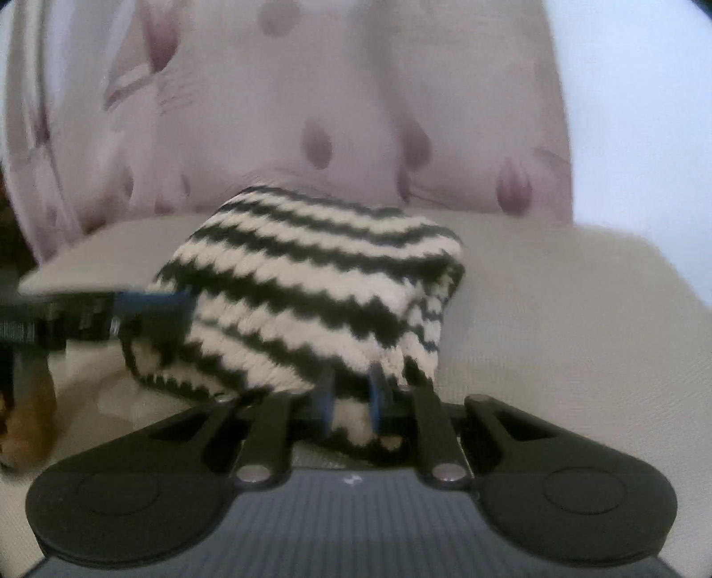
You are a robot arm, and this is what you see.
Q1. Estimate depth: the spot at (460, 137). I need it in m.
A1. Close to 0.382 m.

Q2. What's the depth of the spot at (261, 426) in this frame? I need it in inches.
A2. About 3.0 in.

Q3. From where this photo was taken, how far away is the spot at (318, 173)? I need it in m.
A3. Around 0.505 m.

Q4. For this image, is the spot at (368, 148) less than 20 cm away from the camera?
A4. No.

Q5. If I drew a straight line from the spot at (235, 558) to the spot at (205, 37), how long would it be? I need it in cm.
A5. That's roughly 61.8 cm.

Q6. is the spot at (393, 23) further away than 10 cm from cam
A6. Yes.

